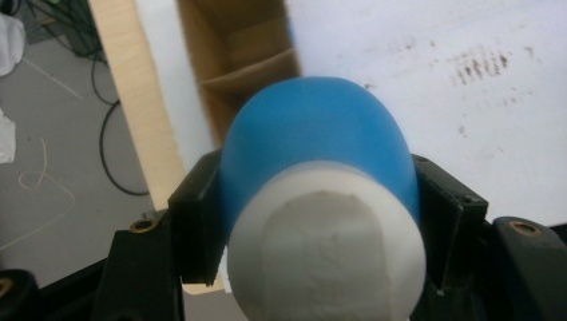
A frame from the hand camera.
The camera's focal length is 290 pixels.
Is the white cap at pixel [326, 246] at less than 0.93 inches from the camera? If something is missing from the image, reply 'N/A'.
No.
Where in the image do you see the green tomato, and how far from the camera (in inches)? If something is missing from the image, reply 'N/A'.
N/A
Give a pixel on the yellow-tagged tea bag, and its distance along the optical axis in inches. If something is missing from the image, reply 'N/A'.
N/A
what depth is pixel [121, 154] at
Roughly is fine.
47 inches.
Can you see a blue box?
No.
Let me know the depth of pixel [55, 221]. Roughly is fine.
50 inches.
